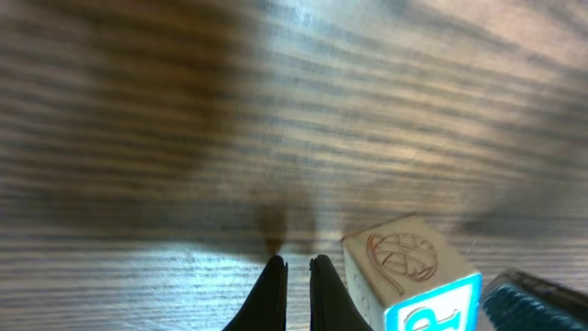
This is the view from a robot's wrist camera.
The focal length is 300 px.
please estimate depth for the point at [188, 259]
9.2 cm.
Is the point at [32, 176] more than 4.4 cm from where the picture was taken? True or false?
True.
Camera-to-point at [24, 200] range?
7.3 cm.
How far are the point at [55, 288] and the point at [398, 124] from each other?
11.1 cm.
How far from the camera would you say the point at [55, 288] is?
8.5 cm.
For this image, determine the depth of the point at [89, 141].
7.1 cm.
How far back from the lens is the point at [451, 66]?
8.7 cm.
